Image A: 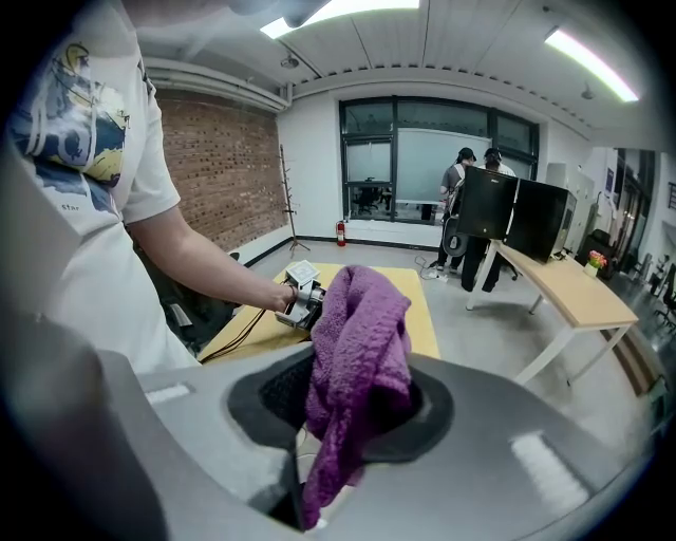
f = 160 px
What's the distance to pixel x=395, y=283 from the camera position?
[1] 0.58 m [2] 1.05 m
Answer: [1]
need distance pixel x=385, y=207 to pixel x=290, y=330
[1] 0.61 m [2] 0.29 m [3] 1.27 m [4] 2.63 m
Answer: [4]
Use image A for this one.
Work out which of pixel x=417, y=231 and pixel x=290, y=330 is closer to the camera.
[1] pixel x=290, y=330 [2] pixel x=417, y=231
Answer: [1]
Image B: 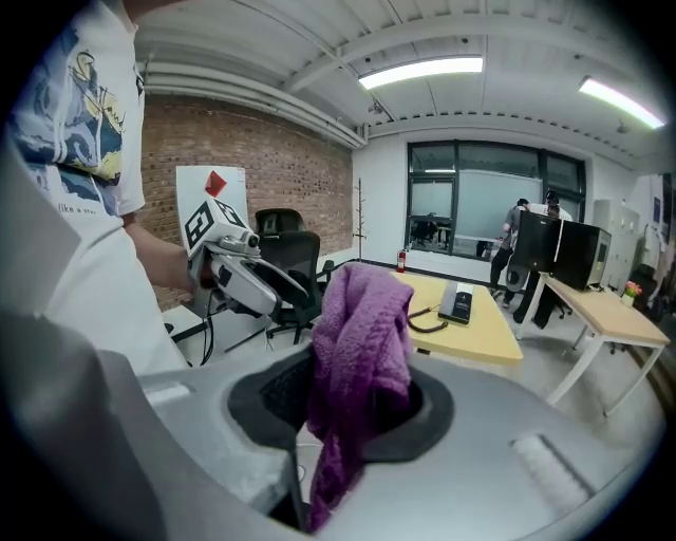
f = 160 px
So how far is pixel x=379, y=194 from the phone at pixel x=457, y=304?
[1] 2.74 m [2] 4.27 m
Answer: [1]
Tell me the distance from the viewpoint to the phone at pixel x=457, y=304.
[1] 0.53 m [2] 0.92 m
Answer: [1]
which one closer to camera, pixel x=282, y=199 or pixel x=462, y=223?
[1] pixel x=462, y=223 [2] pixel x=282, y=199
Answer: [2]
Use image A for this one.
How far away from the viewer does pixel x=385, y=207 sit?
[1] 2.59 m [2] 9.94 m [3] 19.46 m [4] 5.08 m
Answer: [1]
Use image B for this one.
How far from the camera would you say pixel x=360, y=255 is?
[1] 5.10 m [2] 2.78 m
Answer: [2]
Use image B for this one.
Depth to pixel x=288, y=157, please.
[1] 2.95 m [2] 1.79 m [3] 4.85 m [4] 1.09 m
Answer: [2]
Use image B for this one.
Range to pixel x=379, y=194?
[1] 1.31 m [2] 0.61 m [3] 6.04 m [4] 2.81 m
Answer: [4]
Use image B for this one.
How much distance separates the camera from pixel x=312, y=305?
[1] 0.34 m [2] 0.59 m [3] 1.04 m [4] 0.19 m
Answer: [3]
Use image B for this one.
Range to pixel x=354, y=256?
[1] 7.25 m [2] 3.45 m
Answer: [2]
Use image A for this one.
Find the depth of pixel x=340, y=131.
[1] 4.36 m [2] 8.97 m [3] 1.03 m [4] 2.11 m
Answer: [4]
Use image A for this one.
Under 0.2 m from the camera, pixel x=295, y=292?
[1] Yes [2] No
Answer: [2]
